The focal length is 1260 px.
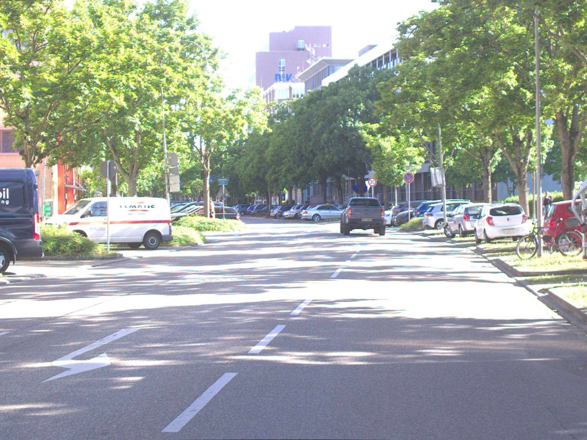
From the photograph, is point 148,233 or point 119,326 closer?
point 119,326

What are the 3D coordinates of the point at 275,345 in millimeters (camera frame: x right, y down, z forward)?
(-198, 1344, 13549)

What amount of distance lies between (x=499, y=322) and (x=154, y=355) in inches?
215

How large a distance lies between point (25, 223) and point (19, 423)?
20779 millimetres

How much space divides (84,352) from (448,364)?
4.00m

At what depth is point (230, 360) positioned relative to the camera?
12341mm

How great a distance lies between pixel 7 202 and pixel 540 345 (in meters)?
17.9

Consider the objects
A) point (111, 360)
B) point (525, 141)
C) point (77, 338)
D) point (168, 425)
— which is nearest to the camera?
point (168, 425)

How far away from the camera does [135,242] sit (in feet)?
153

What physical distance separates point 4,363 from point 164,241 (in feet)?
114

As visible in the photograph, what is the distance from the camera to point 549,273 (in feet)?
84.3

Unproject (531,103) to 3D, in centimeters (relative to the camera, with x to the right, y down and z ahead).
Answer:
(779, -381, 4132)

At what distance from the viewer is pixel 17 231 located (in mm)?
29124

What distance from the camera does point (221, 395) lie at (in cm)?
989

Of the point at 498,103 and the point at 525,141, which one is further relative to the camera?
the point at 525,141

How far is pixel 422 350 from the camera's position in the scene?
1321cm

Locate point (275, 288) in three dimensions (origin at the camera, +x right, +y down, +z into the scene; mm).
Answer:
(-334, 1250, 23247)

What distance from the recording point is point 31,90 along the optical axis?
3488 cm

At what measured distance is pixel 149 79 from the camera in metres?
36.0

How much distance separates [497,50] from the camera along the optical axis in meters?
40.1

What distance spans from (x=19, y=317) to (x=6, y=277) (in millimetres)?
9507

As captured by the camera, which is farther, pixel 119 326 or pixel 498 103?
pixel 498 103

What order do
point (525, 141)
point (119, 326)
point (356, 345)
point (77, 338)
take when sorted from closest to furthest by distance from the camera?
point (356, 345) < point (77, 338) < point (119, 326) < point (525, 141)
